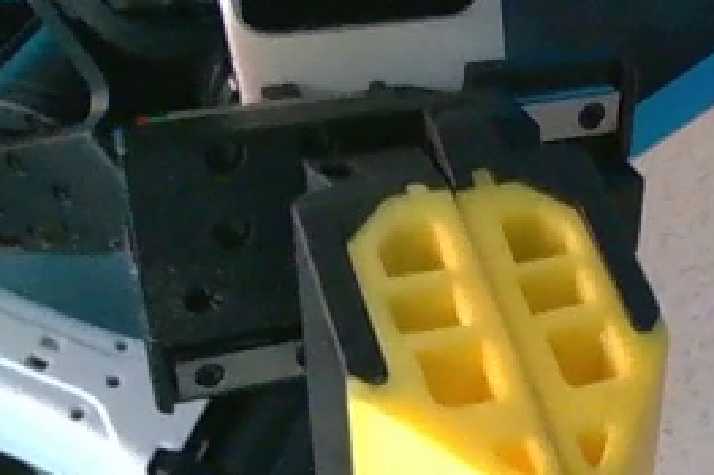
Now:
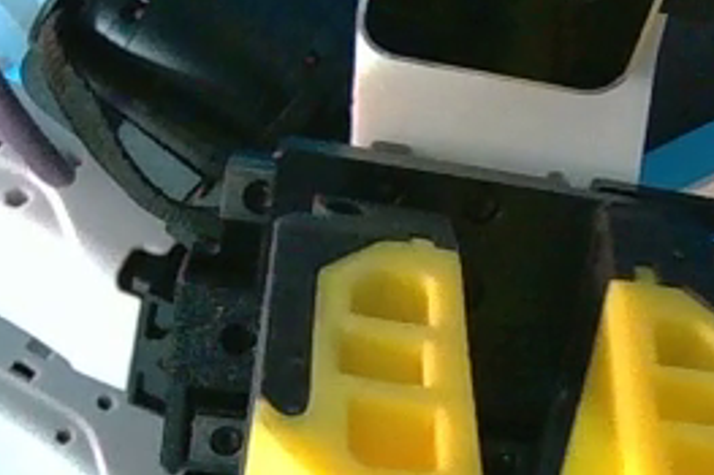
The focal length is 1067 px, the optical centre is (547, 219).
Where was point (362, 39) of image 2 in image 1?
moved
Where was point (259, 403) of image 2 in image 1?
moved
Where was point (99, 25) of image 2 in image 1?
moved
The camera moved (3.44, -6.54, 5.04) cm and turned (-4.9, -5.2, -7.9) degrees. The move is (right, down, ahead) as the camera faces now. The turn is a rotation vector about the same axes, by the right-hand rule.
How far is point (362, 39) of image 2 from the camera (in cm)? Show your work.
Same point in image 1: it moved, so can't triangulate
Estimated depth ≈ 16.8 cm
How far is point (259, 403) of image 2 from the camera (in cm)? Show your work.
Same point in image 1: it moved, so can't triangulate
Estimated depth ≈ 11.7 cm
